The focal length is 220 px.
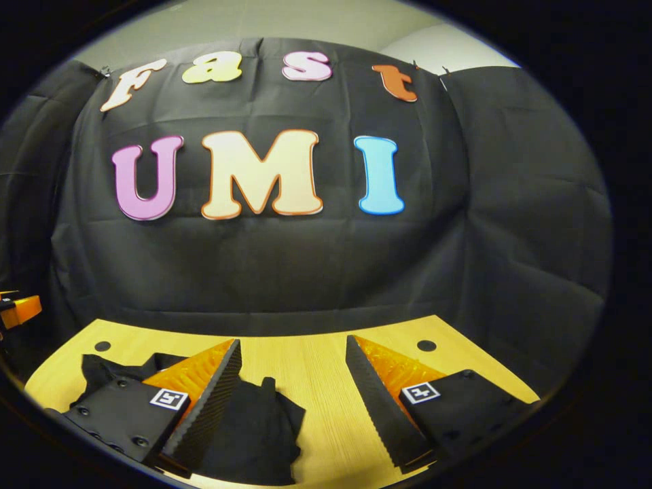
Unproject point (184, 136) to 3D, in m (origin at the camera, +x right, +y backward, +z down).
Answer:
(-0.375, -0.473, -0.368)

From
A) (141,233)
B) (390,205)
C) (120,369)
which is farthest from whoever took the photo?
(390,205)

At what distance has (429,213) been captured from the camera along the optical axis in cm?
70.7

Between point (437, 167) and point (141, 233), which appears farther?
point (437, 167)

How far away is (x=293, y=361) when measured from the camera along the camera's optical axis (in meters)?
0.369

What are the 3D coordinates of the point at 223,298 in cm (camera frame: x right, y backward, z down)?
(-28.6, -56.5, 17.0)

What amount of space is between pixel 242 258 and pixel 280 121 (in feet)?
1.502

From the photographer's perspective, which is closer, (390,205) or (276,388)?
(276,388)

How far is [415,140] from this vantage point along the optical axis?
2.193 ft

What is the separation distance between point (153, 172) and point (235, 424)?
701 mm

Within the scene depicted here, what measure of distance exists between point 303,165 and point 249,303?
0.465m

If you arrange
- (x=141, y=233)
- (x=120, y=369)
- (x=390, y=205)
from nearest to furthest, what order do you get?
(x=120, y=369) → (x=141, y=233) → (x=390, y=205)

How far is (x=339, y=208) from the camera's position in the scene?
623 mm

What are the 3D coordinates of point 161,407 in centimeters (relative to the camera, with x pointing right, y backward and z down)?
(-4.9, -3.7, 5.9)

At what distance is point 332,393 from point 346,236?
460mm

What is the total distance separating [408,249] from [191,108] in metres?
0.842

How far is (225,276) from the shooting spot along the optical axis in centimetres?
55.7

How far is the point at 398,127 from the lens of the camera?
2.116ft

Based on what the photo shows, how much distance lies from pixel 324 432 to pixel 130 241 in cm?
70.6

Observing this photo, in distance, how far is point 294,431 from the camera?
198 millimetres

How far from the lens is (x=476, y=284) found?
78.7 centimetres

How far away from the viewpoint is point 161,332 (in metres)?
0.399

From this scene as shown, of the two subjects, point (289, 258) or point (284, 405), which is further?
point (289, 258)
